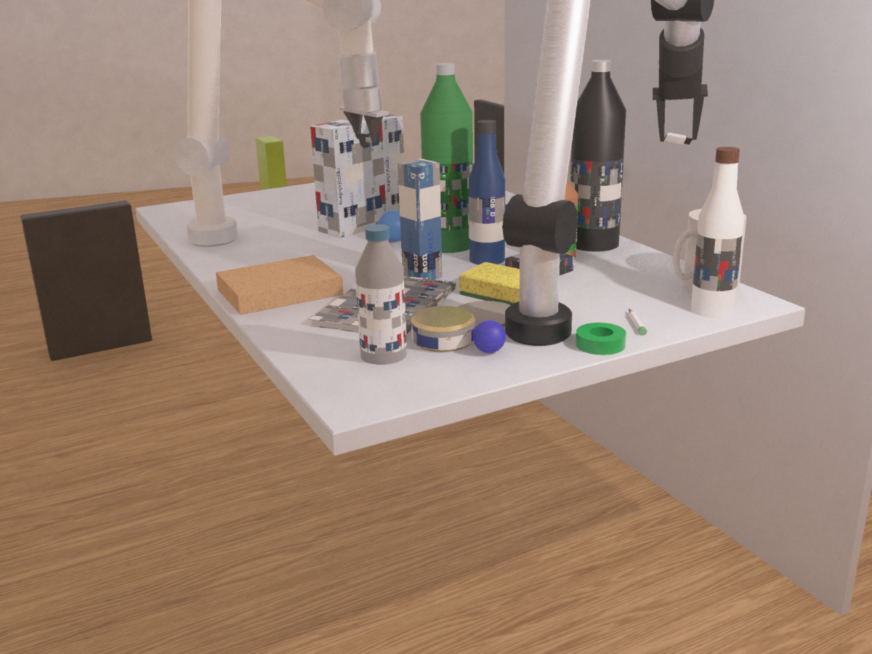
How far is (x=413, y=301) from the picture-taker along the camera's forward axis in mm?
1342

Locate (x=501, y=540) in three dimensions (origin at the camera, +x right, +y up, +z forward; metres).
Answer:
(0.131, -0.429, 1.849)

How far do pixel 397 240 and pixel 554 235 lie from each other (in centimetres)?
54.4

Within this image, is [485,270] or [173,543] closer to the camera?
[485,270]

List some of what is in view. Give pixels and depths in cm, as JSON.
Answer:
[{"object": "box", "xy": [355, 174], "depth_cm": 167.2}, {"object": "bottle", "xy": [381, 300], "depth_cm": 113.5}]

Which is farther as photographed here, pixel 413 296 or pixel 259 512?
pixel 259 512

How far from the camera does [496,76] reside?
4882 mm

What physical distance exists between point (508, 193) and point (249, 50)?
299.8 cm

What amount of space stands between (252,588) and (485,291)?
779 millimetres

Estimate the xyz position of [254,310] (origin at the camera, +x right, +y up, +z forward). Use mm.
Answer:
(-266, 24, 1348)

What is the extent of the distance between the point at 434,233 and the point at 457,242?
0.497ft

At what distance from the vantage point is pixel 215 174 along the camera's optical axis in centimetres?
163.2

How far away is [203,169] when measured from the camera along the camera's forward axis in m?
1.601

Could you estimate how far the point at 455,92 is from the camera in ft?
4.938

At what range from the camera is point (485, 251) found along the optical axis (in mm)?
1509

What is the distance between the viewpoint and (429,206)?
1411 mm

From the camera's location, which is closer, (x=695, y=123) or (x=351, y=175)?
(x=695, y=123)

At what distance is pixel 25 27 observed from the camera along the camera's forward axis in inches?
167.71
